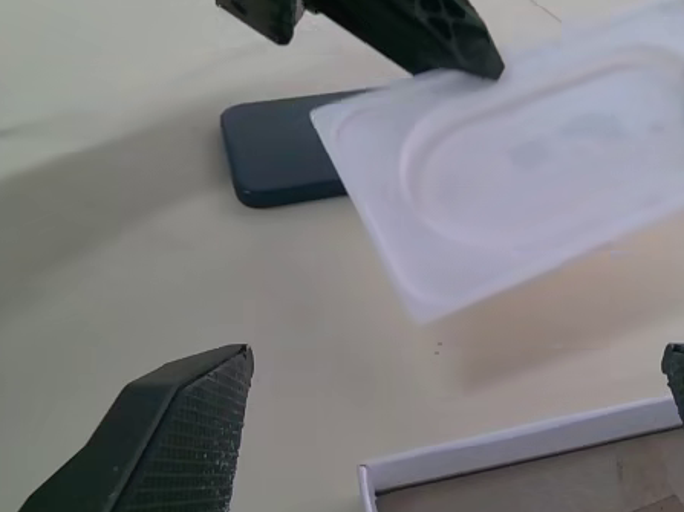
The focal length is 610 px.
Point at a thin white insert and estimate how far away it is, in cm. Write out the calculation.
Location: (568, 149)
Edge pixels: (527, 52), (610, 241)
Apparent size = sqrt((610 - 527)^2 + (241 - 52)^2) = 206 px
Real size ≈ 7.9 cm
Depth = focal length * real size / apparent size = 610 * 7.9 / 206 = 23.4 cm
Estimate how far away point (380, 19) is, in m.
0.216
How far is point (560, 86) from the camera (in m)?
0.226
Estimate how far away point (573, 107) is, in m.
0.225
